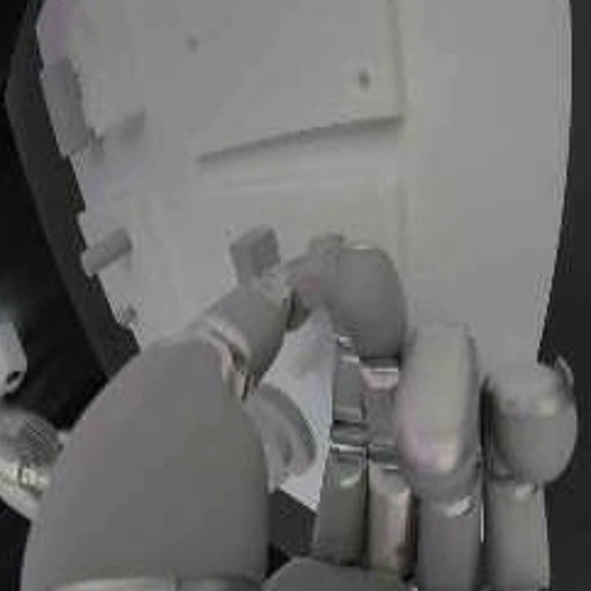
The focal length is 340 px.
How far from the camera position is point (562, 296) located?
0.293ft

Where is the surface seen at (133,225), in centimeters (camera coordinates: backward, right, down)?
(-22.7, -11.6, -4.3)

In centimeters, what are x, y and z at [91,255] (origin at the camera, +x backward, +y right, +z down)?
(-21.4, -14.4, -2.8)

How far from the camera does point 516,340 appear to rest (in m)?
0.101

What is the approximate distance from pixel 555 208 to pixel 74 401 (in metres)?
1.158

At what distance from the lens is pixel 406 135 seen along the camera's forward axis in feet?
0.341

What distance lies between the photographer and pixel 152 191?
0.681 feet

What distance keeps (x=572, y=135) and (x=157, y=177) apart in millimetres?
206

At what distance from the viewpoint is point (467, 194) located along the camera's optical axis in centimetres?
9.8

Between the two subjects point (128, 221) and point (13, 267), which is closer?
point (128, 221)

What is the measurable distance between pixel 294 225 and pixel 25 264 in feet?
3.292

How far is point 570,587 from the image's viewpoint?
113 mm

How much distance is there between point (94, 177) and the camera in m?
0.263

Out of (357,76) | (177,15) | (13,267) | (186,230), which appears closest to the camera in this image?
(357,76)

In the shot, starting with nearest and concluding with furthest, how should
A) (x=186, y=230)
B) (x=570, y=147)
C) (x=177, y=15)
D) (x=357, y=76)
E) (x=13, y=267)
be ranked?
1. (x=570, y=147)
2. (x=357, y=76)
3. (x=177, y=15)
4. (x=186, y=230)
5. (x=13, y=267)

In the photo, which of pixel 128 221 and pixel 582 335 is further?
pixel 128 221

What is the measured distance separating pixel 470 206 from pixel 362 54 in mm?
51

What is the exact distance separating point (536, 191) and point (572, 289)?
29mm

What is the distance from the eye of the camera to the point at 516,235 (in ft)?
0.300

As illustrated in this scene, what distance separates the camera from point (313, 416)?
0.194 m

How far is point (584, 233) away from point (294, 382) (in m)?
0.155

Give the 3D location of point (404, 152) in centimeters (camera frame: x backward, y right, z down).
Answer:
(-10.7, 3.6, -3.9)

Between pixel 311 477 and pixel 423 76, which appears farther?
pixel 311 477
